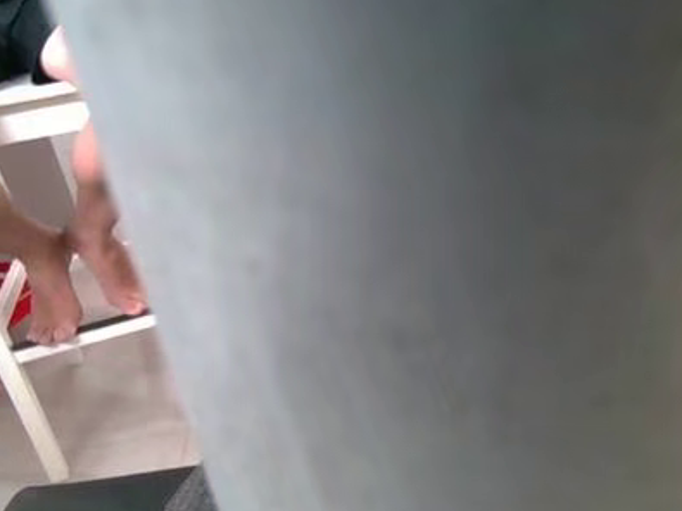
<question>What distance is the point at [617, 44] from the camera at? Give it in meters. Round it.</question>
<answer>0.04 m</answer>
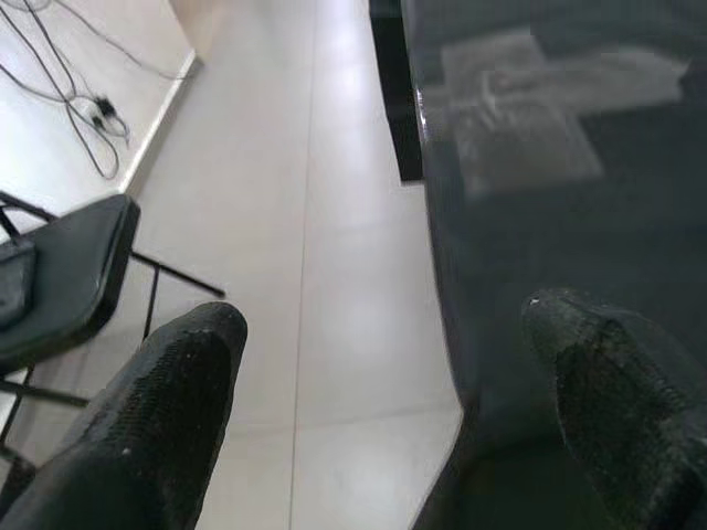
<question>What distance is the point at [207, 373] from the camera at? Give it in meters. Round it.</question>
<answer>0.08 m</answer>
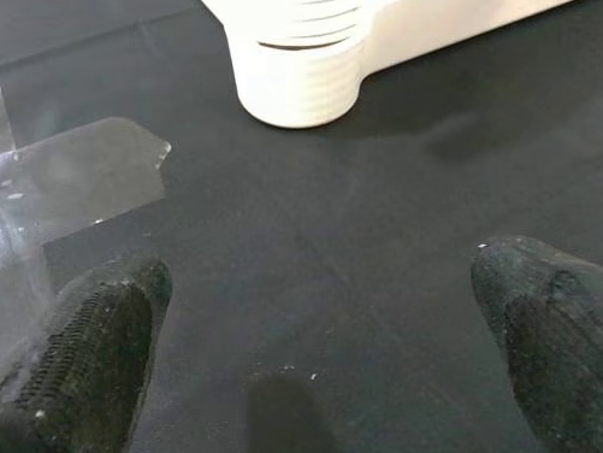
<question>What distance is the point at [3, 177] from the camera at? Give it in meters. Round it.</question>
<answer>0.19 m</answer>
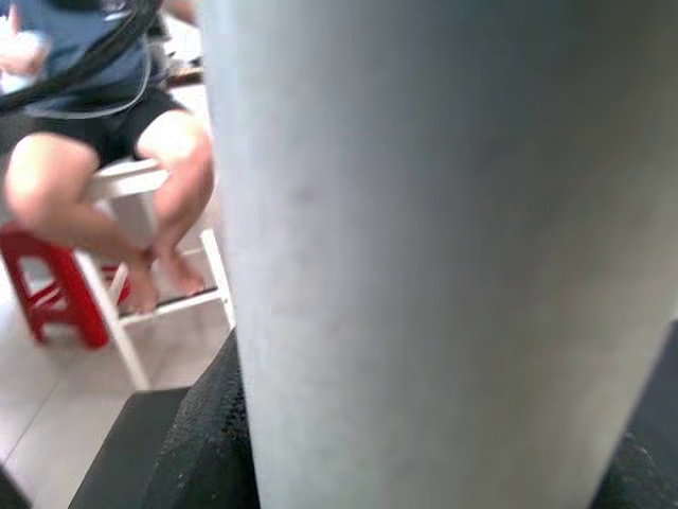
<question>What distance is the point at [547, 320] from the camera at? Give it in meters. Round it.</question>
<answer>0.05 m</answer>
